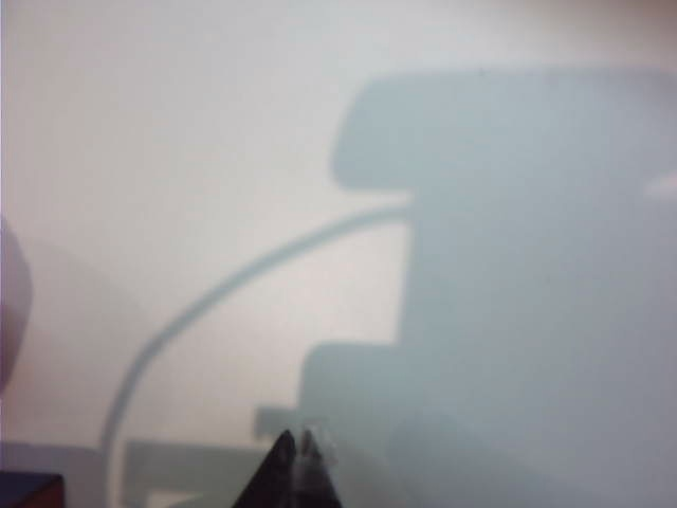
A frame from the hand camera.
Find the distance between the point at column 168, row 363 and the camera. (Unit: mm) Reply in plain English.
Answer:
Somewhere near 130 mm.
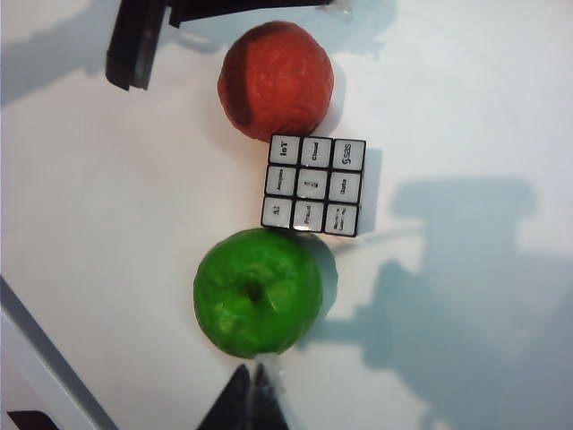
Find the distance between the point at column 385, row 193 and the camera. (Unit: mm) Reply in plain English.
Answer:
Somewhere near 286 mm.
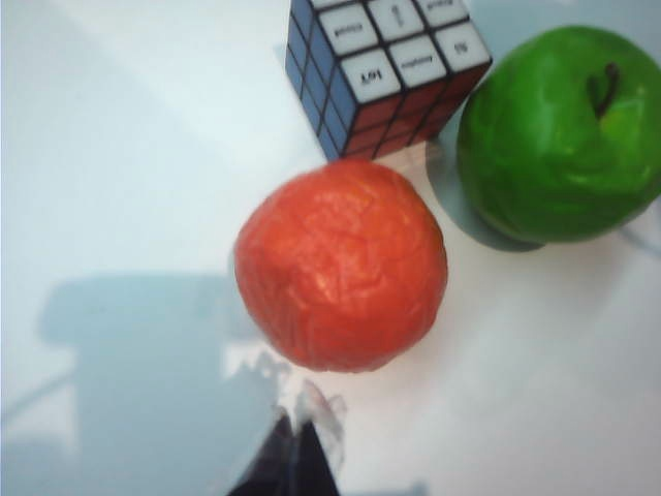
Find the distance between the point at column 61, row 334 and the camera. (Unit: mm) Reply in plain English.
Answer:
Somewhere near 180 mm.
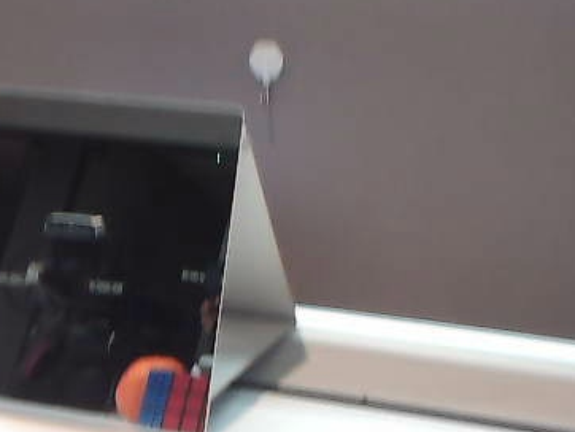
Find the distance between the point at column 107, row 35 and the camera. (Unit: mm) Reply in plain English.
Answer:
Somewhere near 670 mm.
